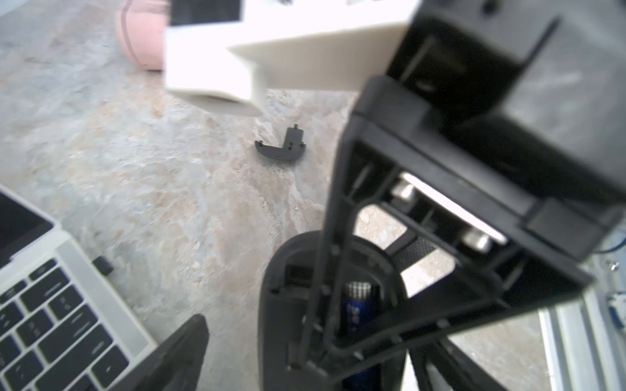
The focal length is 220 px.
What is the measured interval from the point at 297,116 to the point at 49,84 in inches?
11.53

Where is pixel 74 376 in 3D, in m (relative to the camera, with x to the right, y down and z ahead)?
(-0.148, 0.106, 0.138)

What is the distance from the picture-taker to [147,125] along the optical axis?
0.800 feet

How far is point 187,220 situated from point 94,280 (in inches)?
2.88

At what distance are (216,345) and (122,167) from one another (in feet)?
0.61

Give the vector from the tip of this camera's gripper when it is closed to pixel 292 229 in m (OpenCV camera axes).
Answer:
(-0.015, -0.024, 0.109)

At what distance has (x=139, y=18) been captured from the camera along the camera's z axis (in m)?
0.23

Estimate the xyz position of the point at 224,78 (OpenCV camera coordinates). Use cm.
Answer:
(-2.8, -3.8, 7.3)

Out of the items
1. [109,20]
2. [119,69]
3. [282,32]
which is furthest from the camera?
[109,20]

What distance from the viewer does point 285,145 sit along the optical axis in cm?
24.5

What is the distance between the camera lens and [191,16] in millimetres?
71

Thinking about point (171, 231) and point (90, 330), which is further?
point (171, 231)

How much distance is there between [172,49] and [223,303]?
6.24 inches

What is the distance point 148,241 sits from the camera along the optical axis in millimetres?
187

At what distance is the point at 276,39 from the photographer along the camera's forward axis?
0.07m

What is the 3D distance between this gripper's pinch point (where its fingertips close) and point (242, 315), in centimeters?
9.5

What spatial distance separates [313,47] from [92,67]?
363 mm

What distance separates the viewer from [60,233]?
17.7 cm

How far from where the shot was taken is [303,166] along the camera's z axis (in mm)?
238

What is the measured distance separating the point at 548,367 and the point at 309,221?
218 mm

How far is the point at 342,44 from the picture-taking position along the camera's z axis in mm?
62

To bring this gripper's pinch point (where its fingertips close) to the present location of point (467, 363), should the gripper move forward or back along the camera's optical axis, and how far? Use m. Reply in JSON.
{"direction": "back", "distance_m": 0.029}

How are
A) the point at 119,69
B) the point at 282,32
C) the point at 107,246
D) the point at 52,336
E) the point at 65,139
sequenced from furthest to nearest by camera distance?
1. the point at 119,69
2. the point at 65,139
3. the point at 107,246
4. the point at 52,336
5. the point at 282,32

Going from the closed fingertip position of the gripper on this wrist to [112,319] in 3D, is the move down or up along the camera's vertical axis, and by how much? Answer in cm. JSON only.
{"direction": "down", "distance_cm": 2.9}

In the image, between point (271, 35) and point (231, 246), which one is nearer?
point (271, 35)

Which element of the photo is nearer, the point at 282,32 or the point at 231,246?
the point at 282,32

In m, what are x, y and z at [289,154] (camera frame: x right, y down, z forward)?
(-0.021, -0.045, 0.240)
